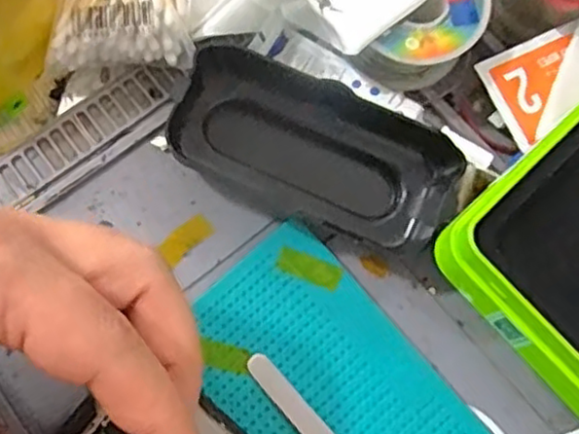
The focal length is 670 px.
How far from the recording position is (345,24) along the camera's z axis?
0.267 m

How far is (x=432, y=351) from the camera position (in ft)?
0.924

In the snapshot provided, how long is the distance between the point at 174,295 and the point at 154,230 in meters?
0.086

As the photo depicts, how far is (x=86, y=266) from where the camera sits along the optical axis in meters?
0.181

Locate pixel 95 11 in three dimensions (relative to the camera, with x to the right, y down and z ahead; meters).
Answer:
(-0.080, -0.085, 0.264)

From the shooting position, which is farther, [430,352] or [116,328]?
[430,352]

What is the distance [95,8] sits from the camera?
0.264 metres

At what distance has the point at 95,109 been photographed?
279mm

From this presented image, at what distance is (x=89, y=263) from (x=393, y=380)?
0.452 ft

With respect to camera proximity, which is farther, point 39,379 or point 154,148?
point 154,148

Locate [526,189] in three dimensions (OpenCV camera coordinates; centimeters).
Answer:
(7.9, -1.0, 25.3)

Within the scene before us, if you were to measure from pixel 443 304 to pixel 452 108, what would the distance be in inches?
3.38

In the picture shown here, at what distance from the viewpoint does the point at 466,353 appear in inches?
11.17

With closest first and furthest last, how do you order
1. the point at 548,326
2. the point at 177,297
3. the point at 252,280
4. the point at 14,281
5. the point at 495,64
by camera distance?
the point at 14,281 < the point at 177,297 < the point at 548,326 < the point at 252,280 < the point at 495,64

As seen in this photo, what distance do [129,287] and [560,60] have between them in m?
0.210

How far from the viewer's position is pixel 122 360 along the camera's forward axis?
0.162m

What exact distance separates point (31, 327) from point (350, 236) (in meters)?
0.157

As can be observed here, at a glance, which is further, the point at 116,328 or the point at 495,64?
the point at 495,64

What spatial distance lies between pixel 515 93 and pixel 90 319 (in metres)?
0.209

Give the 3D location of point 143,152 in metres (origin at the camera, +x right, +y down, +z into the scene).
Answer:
(-0.062, -0.027, 0.278)

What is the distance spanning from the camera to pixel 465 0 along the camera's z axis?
278 millimetres

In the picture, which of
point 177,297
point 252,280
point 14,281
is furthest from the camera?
point 252,280

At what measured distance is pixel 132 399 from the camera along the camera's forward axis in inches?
6.48
